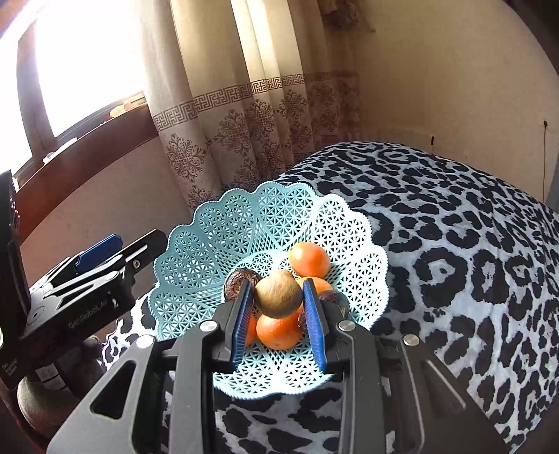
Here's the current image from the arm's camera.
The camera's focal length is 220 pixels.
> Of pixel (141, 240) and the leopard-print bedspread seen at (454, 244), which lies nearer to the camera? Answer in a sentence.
Comparing how far pixel (141, 240) and the leopard-print bedspread seen at (454, 244) are from the camera, the nearer is pixel (141, 240).
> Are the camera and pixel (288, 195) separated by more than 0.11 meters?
yes
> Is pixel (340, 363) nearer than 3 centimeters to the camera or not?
no
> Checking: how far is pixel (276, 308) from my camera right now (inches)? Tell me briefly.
The camera sees pixel (276, 308) at a depth of 4.3 inches.
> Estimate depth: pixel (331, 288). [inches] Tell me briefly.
In camera coordinates, pixel (331, 288) has a depth of 6.4 inches.
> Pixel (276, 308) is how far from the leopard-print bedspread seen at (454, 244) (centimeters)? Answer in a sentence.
As the crow flies, the leopard-print bedspread seen at (454, 244) to pixel (276, 308) is 23.0 centimeters.
